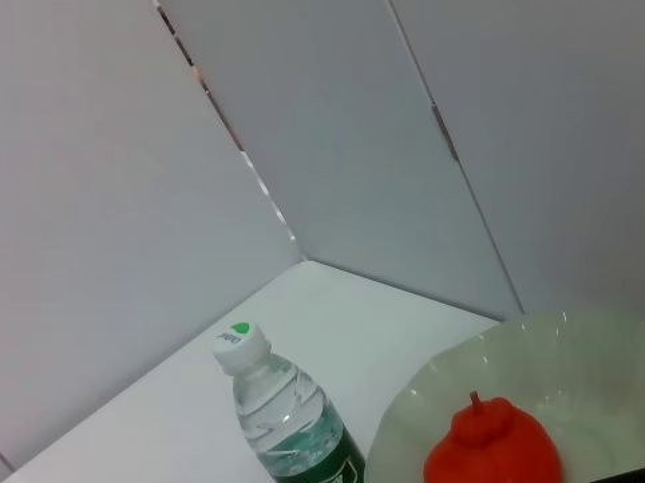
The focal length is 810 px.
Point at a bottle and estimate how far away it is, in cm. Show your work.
Location: (297, 438)
Edge pixels: (259, 461), (336, 410)
Span in pixels = sqrt((336 - 259)^2 + (461 - 410)^2) = 92 px
Actual span ≈ 5.9 cm
Distance from the camera = focal length * actual span / span in pixels = 810 * 5.9 / 92 = 51.9 cm
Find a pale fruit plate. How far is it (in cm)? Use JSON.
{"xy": [634, 367], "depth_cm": 53.3}
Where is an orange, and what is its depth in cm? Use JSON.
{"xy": [491, 464], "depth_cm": 49.6}
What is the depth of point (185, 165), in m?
0.897
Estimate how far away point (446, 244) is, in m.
0.701
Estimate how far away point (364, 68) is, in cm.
62.4
